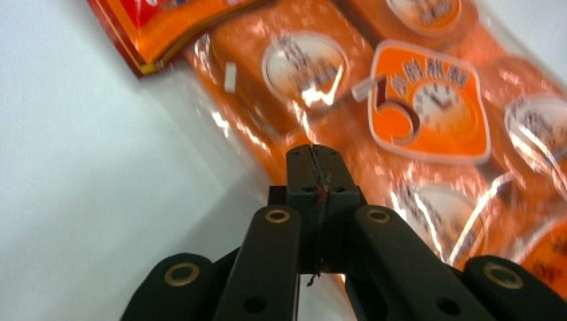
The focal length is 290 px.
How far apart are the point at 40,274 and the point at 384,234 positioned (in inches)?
4.81

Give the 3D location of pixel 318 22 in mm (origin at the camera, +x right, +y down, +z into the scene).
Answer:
(15, -58, 121)

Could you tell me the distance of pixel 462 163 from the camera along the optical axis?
4.06 inches

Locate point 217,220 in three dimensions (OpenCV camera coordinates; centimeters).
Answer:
(-2.7, 2.4, 11.9)

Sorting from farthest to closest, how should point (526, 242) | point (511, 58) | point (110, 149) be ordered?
point (511, 58)
point (110, 149)
point (526, 242)

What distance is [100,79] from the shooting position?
0.434ft

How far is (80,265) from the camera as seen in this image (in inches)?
4.26

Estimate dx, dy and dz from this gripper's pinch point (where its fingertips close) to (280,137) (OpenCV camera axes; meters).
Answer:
(-0.011, -0.016, -0.008)

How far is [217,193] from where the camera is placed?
4.80 inches

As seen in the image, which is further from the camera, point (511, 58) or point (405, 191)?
point (511, 58)

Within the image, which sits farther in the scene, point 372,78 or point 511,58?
point 511,58

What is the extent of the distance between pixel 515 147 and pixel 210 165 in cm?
12.2

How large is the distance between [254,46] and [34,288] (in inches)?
4.72

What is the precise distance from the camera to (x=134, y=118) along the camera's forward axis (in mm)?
128

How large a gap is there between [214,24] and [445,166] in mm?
101

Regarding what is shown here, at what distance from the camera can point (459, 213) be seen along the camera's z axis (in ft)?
0.329

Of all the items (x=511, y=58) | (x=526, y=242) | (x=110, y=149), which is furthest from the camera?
(x=511, y=58)

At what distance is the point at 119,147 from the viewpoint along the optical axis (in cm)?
12.4

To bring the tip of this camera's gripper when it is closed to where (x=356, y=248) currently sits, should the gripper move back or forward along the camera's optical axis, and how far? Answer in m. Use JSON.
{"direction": "back", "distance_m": 0.044}

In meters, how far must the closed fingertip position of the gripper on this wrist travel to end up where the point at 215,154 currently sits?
0.042

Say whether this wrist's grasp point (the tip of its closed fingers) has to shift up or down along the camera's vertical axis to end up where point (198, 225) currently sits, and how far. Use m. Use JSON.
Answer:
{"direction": "down", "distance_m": 0.019}

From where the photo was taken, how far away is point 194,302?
5.0 centimetres

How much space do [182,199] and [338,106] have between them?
73 millimetres

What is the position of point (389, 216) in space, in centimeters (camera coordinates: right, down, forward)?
(2.6, 1.3, 7.1)

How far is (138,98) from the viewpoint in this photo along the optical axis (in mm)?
131

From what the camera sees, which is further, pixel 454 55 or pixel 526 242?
pixel 454 55

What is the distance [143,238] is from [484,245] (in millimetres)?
125
